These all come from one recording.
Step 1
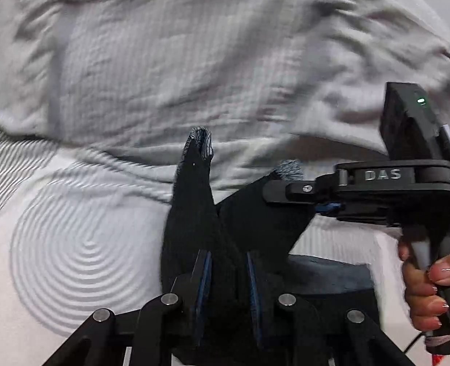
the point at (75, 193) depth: 32.8 centimetres
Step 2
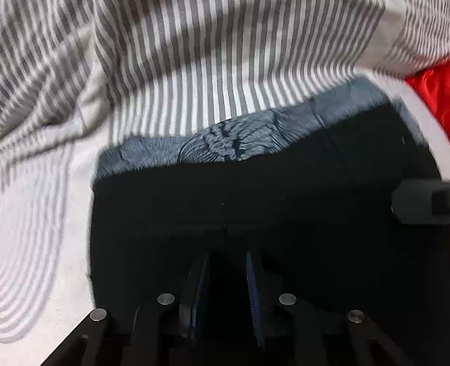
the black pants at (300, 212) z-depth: 13.7 centimetres
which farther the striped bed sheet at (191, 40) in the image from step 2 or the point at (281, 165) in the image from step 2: the striped bed sheet at (191, 40) in the image from step 2
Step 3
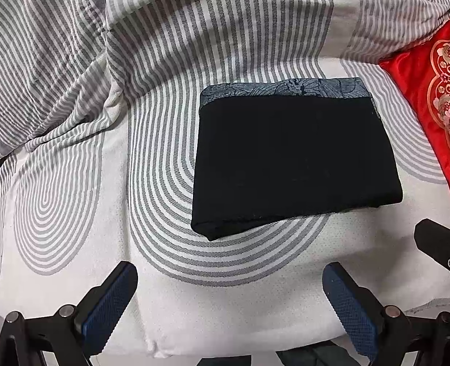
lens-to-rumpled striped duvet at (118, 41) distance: 26.8 centimetres
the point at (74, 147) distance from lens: 39.3 centimetres
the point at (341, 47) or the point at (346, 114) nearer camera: the point at (346, 114)
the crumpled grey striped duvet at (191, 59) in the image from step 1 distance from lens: 30.0 centimetres
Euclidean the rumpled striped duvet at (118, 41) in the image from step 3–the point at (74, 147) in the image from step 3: 24.2 centimetres
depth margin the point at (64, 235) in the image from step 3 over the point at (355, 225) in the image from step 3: 5.9 centimetres
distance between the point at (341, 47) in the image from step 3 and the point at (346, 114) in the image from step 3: 19.4 centimetres
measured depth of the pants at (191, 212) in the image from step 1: 13.2 centimetres
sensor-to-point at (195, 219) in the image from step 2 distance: 13.9 centimetres
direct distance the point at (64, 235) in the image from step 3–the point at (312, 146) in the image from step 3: 44.2 centimetres
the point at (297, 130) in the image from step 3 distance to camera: 26.0 centimetres
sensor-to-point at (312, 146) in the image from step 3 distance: 25.2 centimetres
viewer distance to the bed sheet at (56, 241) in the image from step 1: 26.8 centimetres
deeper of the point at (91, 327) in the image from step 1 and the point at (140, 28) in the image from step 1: the point at (140, 28) in the image from step 1
